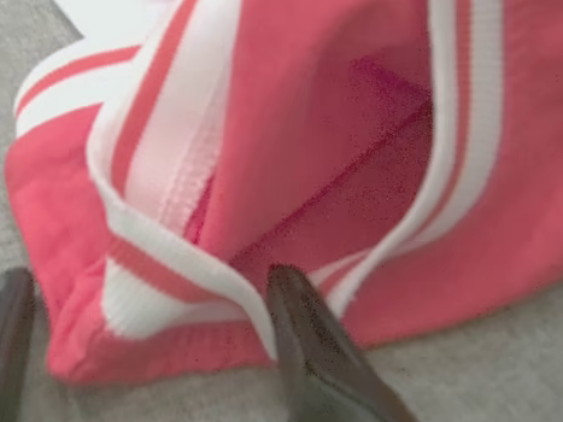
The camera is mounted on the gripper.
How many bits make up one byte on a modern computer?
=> Eight bits
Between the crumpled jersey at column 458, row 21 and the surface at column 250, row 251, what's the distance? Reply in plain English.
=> Straight-line distance, the crumpled jersey at column 458, row 21 to the surface at column 250, row 251: 4.7 centimeters.
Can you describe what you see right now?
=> I see a crumpled piece of clothing with striped trim lying on a flat surface, with the dark tips of my gripper in front of it.
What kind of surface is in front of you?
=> A plain grey surface
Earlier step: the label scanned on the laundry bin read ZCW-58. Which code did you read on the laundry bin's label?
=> ZCW-58
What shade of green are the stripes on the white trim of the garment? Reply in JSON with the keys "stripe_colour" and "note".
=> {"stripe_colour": "red", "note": "The stripes on the white trim are not green; they are a pinkish red."}
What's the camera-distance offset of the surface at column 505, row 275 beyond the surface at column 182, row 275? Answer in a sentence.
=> From the viewpoint, the surface at column 505, row 275 is farther than the surface at column 182, row 275 by approximately 2.4 centimeters.
